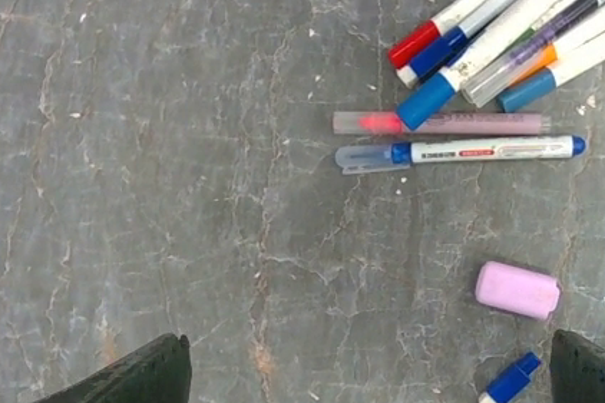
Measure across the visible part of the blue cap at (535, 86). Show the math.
Real size ≈ 3.1 cm
Endpoints: (501, 105), (554, 76)
Size in the image = √((554 - 501)² + (105 - 76)²) = 60 px
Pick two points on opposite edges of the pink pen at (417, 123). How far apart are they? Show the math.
Real size ≈ 11.9 cm
Endpoints: (333, 123), (549, 124)
Size in the image = √((549 - 333)² + (124 - 123)²) = 216 px
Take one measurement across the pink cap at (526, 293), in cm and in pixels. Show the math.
Real size ≈ 4.3 cm
Endpoints: (477, 280), (556, 301)
Size in the image = √((556 - 477)² + (301 - 280)²) = 82 px
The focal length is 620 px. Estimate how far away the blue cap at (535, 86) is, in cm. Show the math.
Depth = focal length · real size / size in the image = 620 · 3.1 / 60 = 32.0 cm
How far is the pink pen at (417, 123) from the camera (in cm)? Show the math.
Depth = focal length · real size / size in the image = 620 · 11.9 / 216 = 34.2 cm
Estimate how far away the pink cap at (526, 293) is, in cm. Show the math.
Depth = focal length · real size / size in the image = 620 · 4.3 / 82 = 32.5 cm
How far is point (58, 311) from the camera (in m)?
0.388
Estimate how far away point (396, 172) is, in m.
0.353
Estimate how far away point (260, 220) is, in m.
0.366
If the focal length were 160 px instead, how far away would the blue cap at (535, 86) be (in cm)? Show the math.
Depth = focal length · real size / size in the image = 160 · 3.1 / 60 = 8.3 cm
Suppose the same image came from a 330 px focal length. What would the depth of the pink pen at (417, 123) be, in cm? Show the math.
Depth = focal length · real size / size in the image = 330 · 11.9 / 216 = 18.2 cm
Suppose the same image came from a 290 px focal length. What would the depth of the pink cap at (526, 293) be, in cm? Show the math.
Depth = focal length · real size / size in the image = 290 · 4.3 / 82 = 15.2 cm
